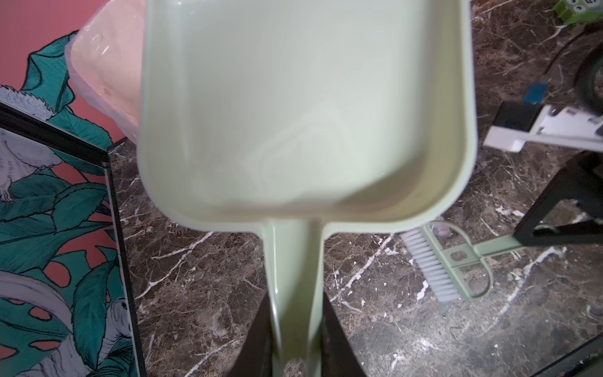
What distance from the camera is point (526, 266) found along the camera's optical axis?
1.046 feet

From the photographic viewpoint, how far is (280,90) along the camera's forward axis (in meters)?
0.090

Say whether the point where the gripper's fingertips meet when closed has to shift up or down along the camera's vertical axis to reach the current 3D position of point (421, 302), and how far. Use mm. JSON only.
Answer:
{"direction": "down", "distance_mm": 124}

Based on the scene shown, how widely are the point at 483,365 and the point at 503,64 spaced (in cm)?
49.9

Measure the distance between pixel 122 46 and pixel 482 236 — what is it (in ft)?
1.895

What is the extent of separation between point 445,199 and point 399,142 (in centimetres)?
2.5

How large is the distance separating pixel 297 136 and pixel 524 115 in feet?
0.850

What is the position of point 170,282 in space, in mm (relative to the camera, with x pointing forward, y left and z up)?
(409, 241, -180)

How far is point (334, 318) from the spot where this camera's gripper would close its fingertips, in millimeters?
24

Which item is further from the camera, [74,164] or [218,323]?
[74,164]

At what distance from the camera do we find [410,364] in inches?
12.14

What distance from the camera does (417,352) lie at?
311 mm

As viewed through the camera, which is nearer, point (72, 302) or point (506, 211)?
point (506, 211)

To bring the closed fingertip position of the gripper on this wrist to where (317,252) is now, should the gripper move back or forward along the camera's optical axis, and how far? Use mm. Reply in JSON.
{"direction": "back", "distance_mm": 23}

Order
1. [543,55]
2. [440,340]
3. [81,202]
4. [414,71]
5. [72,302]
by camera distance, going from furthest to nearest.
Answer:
[81,202] → [543,55] → [72,302] → [440,340] → [414,71]

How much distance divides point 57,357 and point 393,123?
54.0 centimetres

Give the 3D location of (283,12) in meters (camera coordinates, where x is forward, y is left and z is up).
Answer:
(0.091, 0.005, 0.068)

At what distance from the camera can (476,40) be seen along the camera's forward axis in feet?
1.467

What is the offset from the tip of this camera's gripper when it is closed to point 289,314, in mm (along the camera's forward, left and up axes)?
(-22, 1, 9)

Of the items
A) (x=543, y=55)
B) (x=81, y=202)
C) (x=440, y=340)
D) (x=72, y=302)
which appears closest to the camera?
(x=440, y=340)

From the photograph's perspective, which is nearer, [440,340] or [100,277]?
[440,340]

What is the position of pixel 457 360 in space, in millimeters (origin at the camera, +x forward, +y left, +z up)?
(301, -231, -237)

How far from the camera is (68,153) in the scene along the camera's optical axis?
0.500m

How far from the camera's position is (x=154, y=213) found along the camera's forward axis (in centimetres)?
46.1

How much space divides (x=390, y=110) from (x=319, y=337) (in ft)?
0.262

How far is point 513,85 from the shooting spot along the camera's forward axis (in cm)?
40.5

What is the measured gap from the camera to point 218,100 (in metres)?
0.097
